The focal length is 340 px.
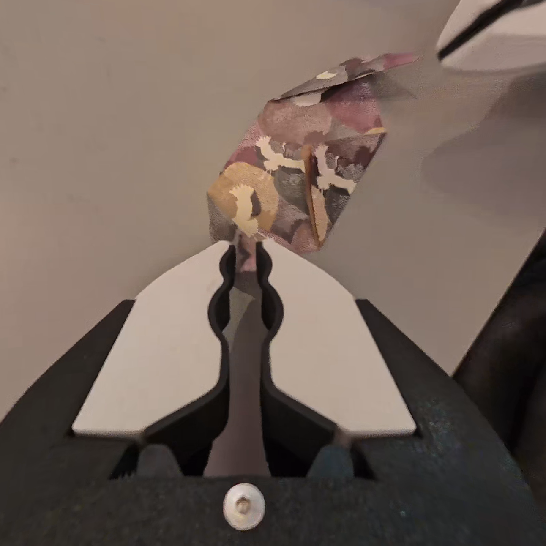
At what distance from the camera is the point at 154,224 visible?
0.191 metres

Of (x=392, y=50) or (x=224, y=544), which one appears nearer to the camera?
(x=224, y=544)

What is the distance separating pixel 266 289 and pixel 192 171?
0.125 meters

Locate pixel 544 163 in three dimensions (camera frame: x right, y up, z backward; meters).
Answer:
(0.138, 0.056, -0.186)

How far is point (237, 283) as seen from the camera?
18.1cm

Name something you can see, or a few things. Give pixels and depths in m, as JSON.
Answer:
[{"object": "grey table", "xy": [42, 84], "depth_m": 0.216}, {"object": "paper", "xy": [301, 163], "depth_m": 0.194}]

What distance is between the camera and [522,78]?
19.7cm

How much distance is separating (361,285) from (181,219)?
0.104 metres

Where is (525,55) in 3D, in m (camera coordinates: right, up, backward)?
(0.086, 0.075, -0.124)

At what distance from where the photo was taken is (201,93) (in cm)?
20.7

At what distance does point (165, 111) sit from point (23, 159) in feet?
0.316

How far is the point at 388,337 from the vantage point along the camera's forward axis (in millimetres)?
85

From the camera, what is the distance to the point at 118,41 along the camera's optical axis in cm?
21.9

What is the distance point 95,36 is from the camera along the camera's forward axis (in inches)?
8.72

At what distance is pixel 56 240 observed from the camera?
191 millimetres
